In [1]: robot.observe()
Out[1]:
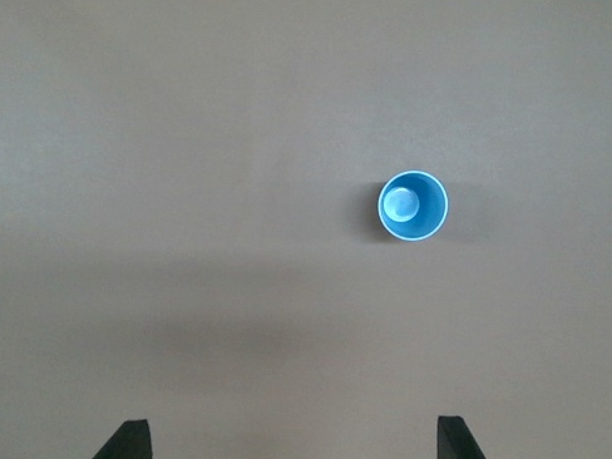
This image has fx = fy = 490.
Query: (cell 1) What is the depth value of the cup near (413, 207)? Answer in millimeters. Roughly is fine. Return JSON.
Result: {"estimate_mm": 635}
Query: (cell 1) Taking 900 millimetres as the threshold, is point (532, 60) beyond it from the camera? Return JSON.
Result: {"estimate": false}
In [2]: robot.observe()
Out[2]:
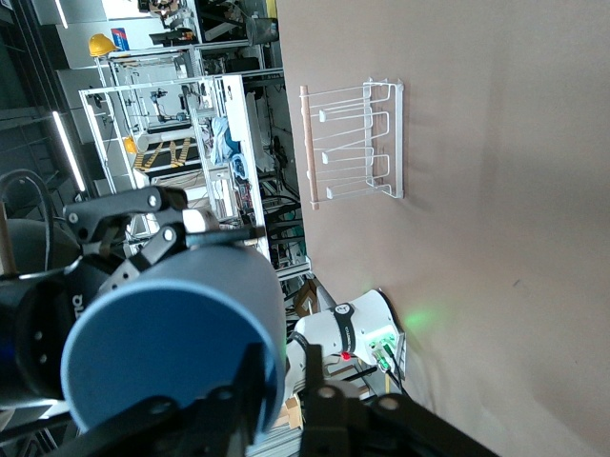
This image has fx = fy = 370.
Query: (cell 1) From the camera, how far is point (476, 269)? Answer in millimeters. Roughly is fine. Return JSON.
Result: {"estimate_mm": 646}
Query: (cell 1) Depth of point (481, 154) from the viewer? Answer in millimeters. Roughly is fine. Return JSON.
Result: {"estimate_mm": 636}
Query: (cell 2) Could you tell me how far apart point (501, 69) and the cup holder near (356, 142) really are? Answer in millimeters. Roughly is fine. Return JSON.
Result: {"estimate_mm": 428}
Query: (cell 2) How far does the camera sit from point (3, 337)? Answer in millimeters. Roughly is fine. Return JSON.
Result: {"estimate_mm": 194}
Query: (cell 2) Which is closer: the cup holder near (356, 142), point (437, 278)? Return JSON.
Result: {"estimate": "point (437, 278)"}
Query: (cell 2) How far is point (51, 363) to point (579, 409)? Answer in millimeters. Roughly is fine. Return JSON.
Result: {"estimate_mm": 593}
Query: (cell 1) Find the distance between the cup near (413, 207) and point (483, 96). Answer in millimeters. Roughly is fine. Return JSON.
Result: {"estimate_mm": 171}
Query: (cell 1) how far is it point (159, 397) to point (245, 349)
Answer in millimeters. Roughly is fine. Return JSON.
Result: {"estimate_mm": 143}
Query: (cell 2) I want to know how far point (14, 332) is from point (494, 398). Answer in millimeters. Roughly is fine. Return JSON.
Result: {"estimate_mm": 700}
